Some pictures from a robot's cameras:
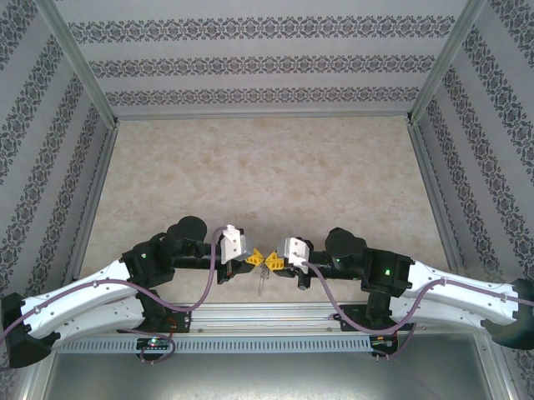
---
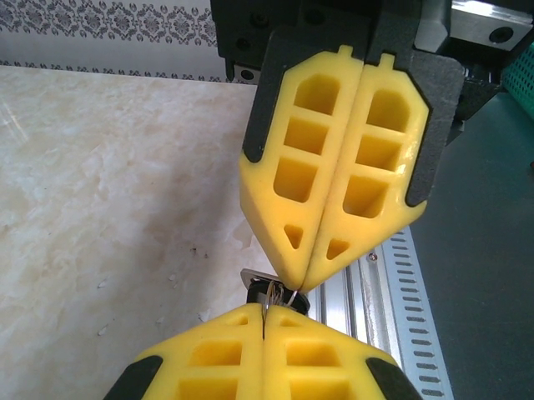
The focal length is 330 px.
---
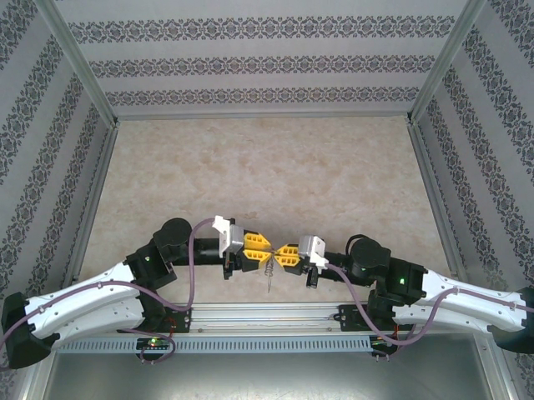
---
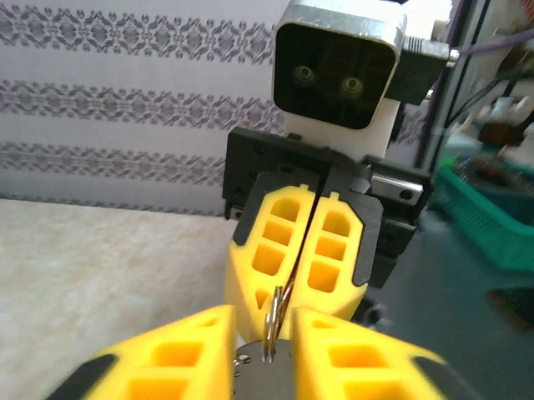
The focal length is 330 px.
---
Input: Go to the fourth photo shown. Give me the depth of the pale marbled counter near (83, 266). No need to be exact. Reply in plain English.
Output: It's about 54 cm away.
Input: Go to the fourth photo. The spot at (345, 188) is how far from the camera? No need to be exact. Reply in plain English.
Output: Maybe 14 cm.
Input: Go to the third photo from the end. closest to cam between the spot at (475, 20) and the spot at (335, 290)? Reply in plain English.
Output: Looks like the spot at (475, 20).
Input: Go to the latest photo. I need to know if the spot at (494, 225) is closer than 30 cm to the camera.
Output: No.
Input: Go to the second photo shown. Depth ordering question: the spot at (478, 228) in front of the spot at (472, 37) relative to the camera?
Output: No.
